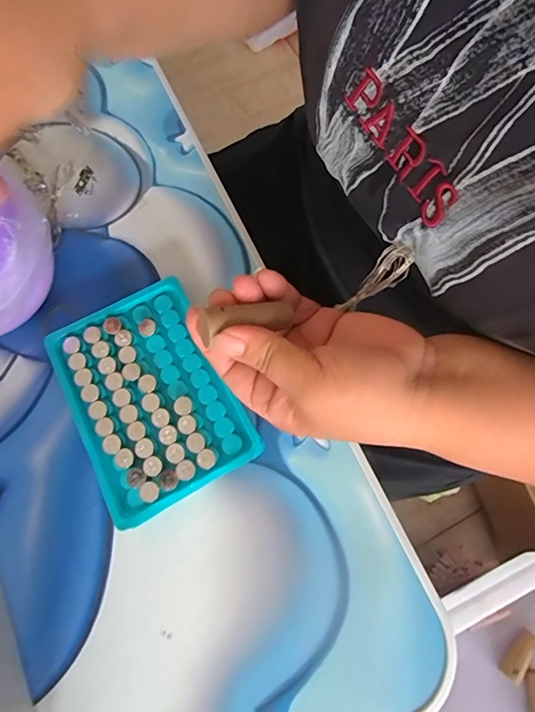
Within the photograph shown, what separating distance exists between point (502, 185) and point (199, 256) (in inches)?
8.20

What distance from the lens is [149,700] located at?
10.40 inches

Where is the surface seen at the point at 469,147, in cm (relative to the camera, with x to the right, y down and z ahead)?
(8.6, -8.9, 18.2)

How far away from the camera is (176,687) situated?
264 millimetres

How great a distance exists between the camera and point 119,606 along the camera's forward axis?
10.82 inches

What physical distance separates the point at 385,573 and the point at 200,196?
288 millimetres

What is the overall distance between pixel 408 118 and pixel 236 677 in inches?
12.12

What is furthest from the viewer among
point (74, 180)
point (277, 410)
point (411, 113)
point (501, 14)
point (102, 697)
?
point (74, 180)

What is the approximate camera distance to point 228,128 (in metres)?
0.982

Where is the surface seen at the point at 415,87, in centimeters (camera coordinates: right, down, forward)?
(6.7, -12.2, 19.1)

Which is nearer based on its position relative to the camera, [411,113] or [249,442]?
[411,113]

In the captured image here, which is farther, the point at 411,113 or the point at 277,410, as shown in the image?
the point at 277,410

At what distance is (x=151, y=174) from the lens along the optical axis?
34.2 centimetres

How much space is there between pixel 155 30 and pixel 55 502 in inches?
11.17

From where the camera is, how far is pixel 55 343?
0.953ft

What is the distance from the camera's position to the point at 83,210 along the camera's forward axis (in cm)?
33.0

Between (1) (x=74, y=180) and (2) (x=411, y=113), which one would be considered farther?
(1) (x=74, y=180)

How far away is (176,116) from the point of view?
350 millimetres

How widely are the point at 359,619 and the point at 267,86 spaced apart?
1.028 metres

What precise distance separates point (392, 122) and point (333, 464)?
0.658 feet

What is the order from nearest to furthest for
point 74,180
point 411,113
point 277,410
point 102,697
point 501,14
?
point 501,14, point 411,113, point 277,410, point 102,697, point 74,180

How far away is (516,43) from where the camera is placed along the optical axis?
0.539ft

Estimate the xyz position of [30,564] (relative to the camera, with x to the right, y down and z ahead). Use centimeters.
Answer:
(-14.3, 12.5, 28.1)
